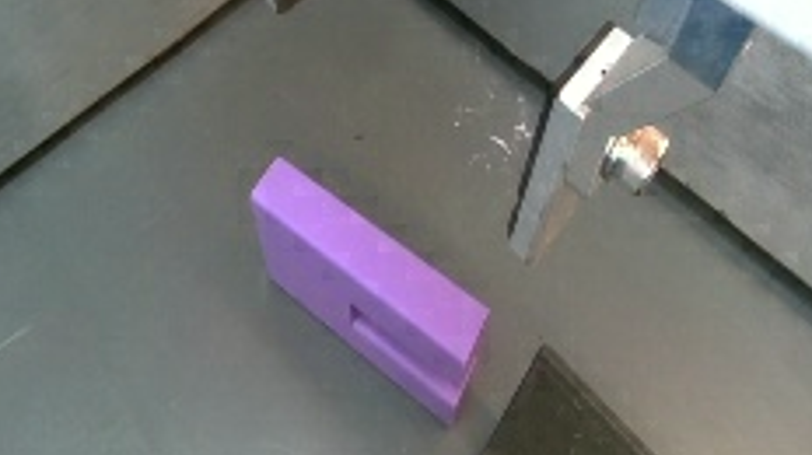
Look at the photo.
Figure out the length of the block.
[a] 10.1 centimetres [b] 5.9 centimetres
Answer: a
